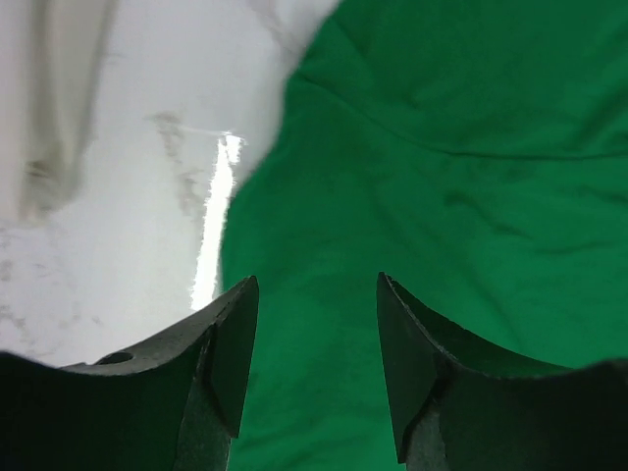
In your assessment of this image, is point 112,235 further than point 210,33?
Yes

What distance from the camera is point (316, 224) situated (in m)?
0.215

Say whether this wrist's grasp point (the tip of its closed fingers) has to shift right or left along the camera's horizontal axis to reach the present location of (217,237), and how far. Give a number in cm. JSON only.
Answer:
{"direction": "left", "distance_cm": 5.6}

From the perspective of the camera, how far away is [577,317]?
0.815 feet

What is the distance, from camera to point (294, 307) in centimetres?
23.4

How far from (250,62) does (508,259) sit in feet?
0.601

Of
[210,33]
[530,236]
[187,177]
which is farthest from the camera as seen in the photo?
[530,236]

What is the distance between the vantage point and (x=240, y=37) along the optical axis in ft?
0.601

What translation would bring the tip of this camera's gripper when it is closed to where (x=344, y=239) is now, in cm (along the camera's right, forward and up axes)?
(1.6, 7.0, 1.7)

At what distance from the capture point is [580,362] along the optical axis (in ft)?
0.860

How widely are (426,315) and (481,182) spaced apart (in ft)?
0.443

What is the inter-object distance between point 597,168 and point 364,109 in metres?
0.136

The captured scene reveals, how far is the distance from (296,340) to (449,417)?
0.183 m

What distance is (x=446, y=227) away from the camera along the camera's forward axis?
22.0 cm

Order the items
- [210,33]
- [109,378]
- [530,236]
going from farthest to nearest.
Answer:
[530,236] > [210,33] > [109,378]

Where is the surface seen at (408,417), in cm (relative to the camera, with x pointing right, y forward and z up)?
(2.3, 9.7, -4.6)

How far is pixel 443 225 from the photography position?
0.721 feet

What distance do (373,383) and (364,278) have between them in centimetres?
7.6

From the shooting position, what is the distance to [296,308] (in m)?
0.234

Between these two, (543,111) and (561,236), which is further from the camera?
(561,236)

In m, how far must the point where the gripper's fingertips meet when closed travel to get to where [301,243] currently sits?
0.072

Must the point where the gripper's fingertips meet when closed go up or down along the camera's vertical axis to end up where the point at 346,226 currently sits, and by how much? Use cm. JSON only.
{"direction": "up", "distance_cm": 2.5}

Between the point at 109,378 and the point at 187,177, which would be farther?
the point at 187,177

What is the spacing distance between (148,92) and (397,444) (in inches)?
7.39

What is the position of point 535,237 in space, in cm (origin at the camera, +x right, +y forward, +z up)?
(12.8, 22.6, 0.0)

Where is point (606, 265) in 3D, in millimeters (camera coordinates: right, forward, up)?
(178, 235, -17)

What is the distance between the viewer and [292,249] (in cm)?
22.0
